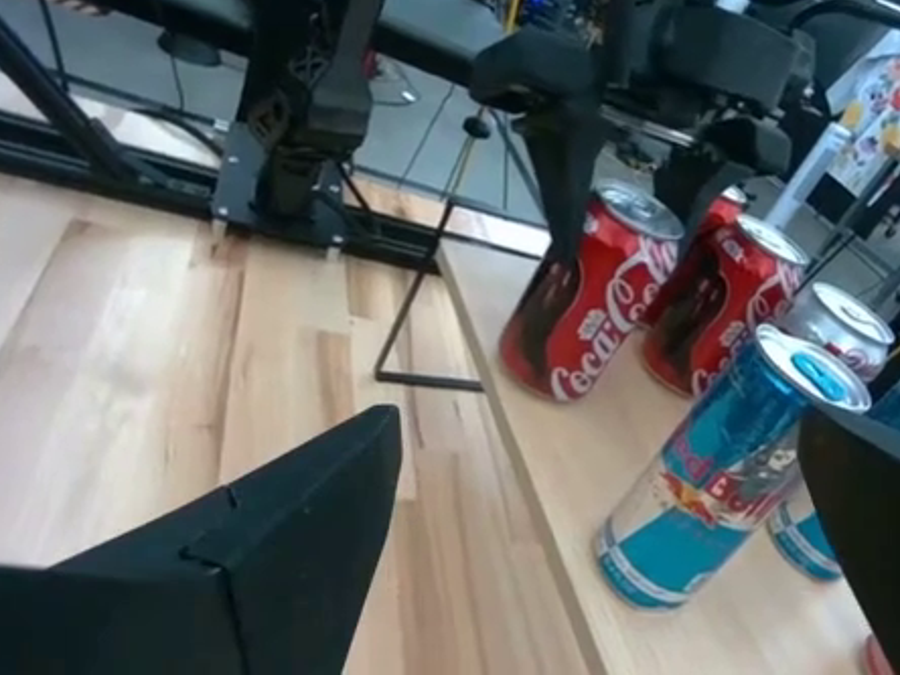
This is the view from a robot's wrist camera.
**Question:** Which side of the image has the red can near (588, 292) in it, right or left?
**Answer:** right

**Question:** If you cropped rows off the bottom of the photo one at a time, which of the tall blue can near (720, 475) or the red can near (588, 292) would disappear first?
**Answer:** the tall blue can

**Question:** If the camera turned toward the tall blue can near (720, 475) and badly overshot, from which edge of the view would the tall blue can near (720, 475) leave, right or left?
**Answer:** left

